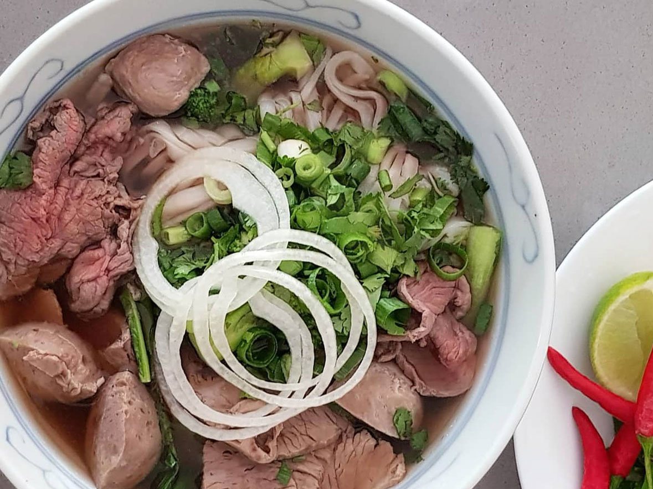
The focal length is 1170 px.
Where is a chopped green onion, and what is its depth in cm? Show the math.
Location: (136, 334)
Opposite edges: (125, 286), (147, 383)
Apparent size = sqrt((147 - 125)**2 + (383 - 286)**2) = 99 px
Actual size ~ 3.5 cm
Distance from the camera = focal length * actual size / apparent size = 1170 * 3.5 / 99 = 41.4 cm
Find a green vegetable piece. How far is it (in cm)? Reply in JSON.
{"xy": [168, 471], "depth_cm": 41.7}
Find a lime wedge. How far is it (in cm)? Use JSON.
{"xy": [634, 328], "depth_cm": 45.2}
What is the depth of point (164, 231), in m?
0.408
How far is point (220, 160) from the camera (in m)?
0.407
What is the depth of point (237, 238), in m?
0.401
